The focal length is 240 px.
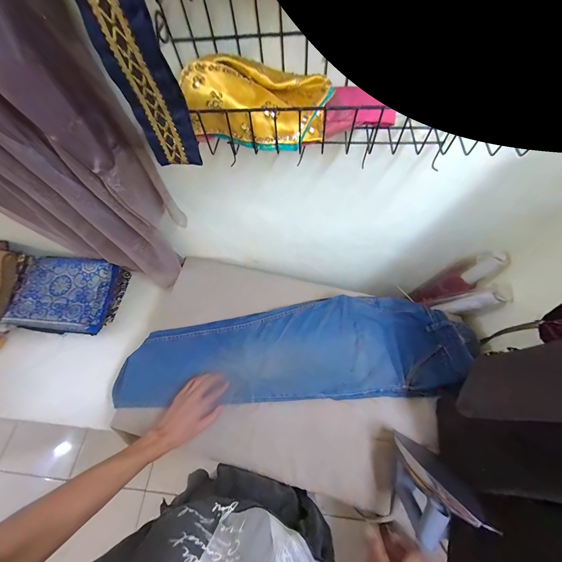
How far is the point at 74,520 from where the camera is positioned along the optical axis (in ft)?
1.119

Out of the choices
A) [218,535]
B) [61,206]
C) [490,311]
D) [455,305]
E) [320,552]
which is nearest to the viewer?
[218,535]

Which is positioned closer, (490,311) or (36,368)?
(490,311)

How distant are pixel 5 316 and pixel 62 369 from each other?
224mm

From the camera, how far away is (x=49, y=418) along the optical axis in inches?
29.03

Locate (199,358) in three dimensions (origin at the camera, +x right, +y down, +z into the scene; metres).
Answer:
(-0.205, 0.196, 0.611)

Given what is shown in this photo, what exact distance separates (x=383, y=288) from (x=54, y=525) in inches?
31.16

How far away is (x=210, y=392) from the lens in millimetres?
557

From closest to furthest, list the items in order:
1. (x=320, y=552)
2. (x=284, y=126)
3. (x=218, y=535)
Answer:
(x=284, y=126) < (x=218, y=535) < (x=320, y=552)

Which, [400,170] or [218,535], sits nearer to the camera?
[218,535]

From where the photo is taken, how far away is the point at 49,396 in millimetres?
756

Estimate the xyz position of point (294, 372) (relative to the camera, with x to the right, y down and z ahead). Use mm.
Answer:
(32, 227, 602)

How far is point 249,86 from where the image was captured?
0.841 ft

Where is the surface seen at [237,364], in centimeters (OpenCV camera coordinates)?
(-11.0, 20.9, 60.9)

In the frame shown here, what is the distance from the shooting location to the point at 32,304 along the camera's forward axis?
74.3cm

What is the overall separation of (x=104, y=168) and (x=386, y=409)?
0.746 meters

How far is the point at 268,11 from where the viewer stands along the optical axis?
255mm

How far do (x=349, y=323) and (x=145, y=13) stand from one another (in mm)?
620

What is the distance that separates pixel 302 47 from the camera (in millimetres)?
280

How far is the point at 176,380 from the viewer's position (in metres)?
0.588

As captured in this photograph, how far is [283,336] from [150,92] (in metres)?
0.539

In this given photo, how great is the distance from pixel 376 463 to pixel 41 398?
97.7 cm

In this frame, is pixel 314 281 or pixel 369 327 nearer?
pixel 369 327
